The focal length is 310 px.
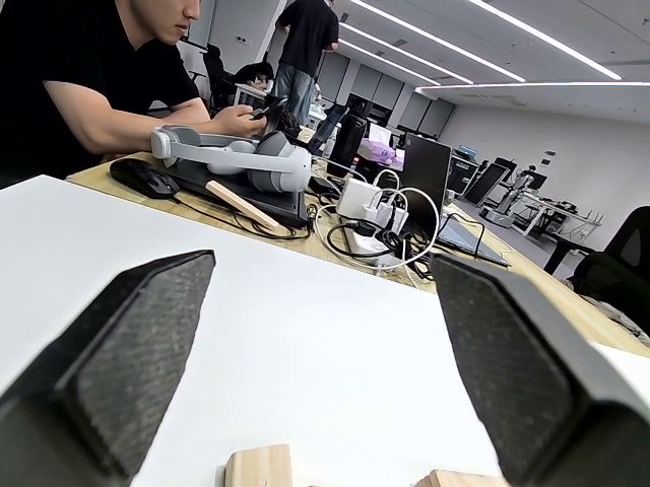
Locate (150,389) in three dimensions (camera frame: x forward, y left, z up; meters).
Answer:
(0.067, 0.037, -0.030)

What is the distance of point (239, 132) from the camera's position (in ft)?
2.338

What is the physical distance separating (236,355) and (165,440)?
8.0cm

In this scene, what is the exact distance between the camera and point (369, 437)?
237 mm

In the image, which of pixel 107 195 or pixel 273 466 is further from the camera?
pixel 107 195

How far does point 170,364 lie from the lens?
7.4 centimetres

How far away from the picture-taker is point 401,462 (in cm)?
22.8

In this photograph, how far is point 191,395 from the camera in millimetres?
213

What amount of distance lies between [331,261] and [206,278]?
0.406 m

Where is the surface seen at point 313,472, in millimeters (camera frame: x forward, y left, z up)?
(200, 7, -143)

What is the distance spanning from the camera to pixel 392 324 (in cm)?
38.6

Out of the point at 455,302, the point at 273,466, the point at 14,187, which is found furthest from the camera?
the point at 14,187

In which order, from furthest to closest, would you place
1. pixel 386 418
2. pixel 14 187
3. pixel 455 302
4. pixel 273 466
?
pixel 14 187 → pixel 386 418 → pixel 273 466 → pixel 455 302

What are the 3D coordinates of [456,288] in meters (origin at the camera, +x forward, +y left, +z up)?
(0.083, -0.036, -0.010)

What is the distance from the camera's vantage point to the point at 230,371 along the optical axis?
0.242 metres

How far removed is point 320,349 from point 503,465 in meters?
0.244

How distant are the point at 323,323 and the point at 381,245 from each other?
25.7cm

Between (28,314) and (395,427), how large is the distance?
0.293m

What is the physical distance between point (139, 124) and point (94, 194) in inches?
9.21

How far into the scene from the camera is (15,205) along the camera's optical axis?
0.318 meters

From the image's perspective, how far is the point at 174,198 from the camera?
470 millimetres

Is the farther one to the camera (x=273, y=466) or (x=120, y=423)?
(x=273, y=466)

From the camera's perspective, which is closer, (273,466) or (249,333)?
(273,466)
